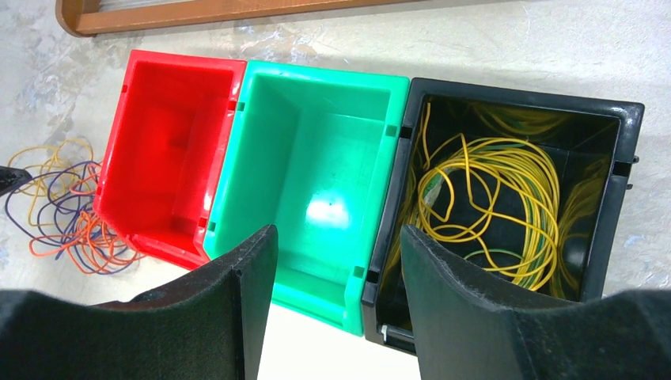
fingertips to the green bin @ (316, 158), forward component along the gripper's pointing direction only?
about 13.7 centimetres
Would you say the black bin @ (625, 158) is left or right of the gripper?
right
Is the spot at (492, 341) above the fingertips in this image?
no
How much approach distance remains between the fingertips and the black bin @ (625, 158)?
about 4.0 centimetres
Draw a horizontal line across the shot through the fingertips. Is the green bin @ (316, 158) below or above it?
above
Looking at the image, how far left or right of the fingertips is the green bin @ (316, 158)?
left: 2.1 centimetres
